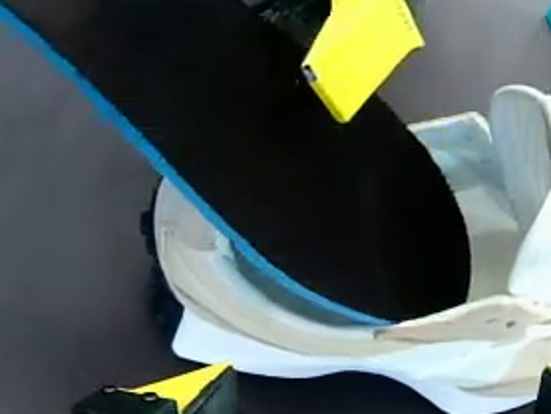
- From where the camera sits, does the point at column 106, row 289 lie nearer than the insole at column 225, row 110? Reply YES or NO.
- NO
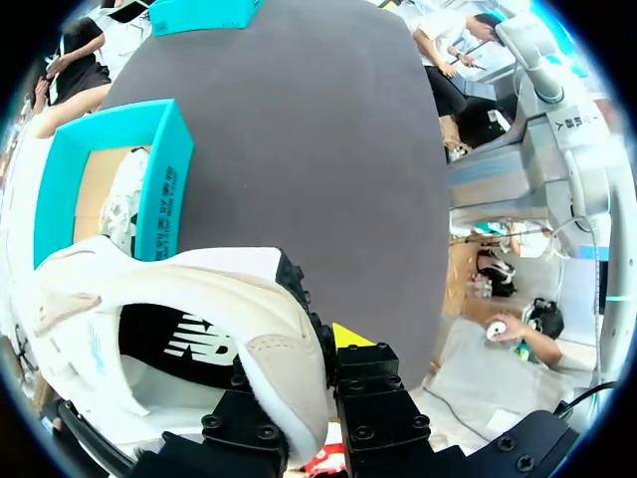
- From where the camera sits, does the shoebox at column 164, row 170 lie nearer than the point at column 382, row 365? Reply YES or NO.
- NO
